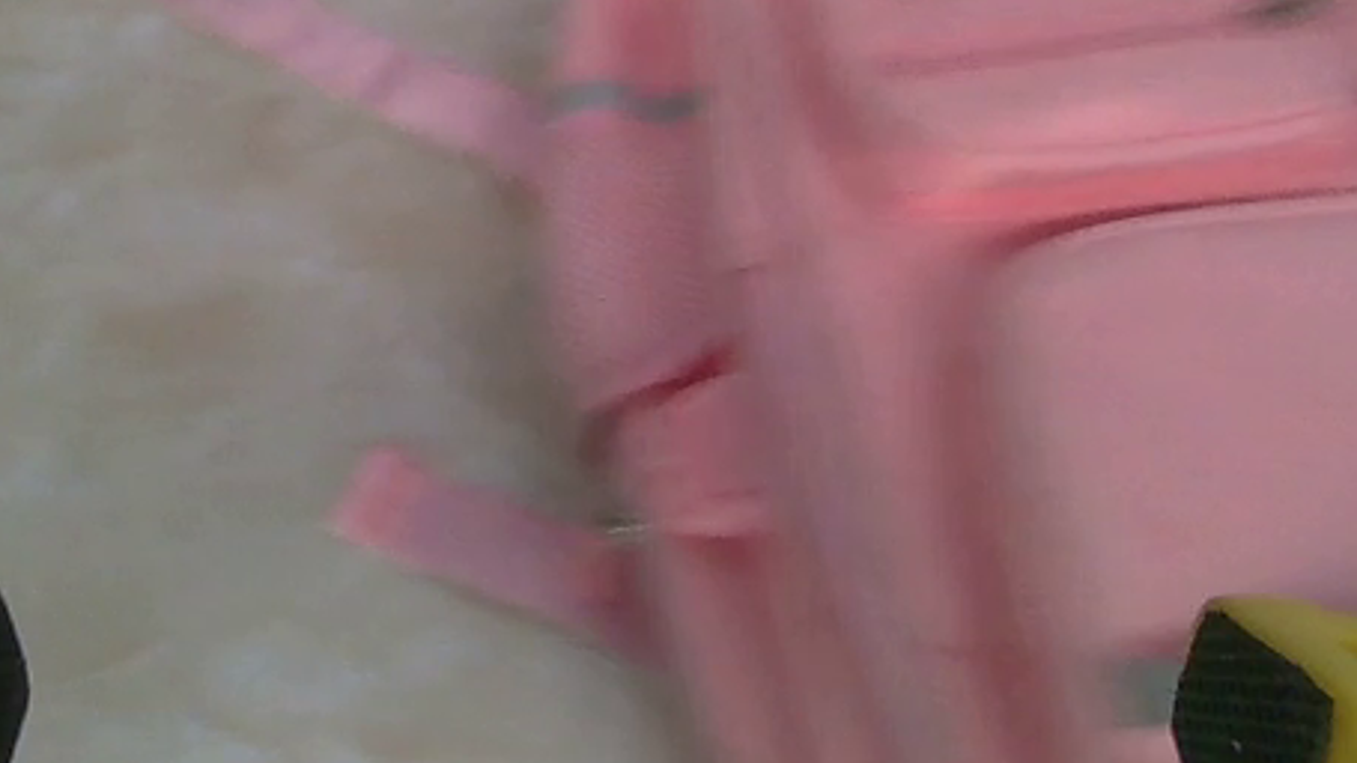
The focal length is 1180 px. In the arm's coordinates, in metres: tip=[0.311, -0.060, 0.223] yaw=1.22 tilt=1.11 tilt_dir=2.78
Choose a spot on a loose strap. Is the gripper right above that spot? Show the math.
Loose strap: at (472, 540)
Where the gripper would land: below the picture
Error right in the picture: about -0.031 m
Error up in the picture: about 0.095 m
Picture right, in the arm's axes = (cos(yaw), sin(yaw)) = (cos(1.22), sin(1.22)) = (0.344, 0.939)
Picture up, in the arm's axes = (-sin(yaw), cos(yaw)) = (-0.939, 0.344)
Move = error right * picture right + error up * picture up = -0.031 * (0.344, 0.939) + 0.095 * (-0.939, 0.344) = (-0.100, 0.004) m
New position = tip + move = (0.311, -0.060) + (-0.100, 0.004) = (0.211, -0.056) m
Length of the move = sqrt((-0.100)^2 + 0.004^2) = 0.100 m
Lined up (within 0.02 m)? 0.100 >= 0.02, so no
